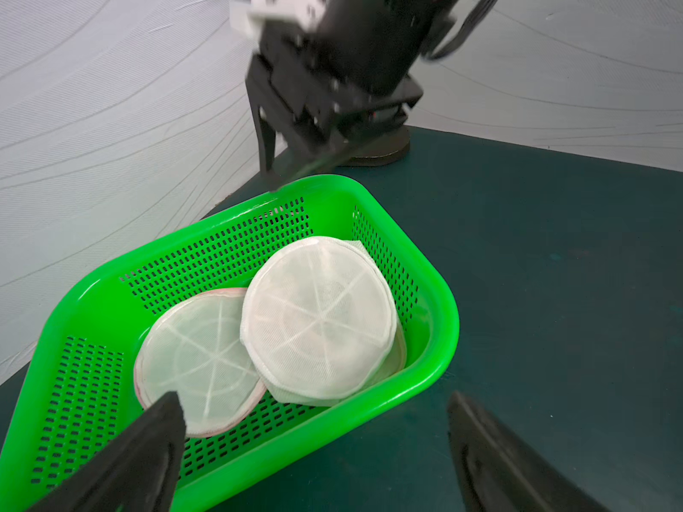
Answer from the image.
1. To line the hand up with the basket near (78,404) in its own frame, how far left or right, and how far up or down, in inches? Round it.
You'd move 9 inches to the left and 6 inches down.
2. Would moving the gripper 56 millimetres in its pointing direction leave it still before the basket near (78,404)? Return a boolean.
true
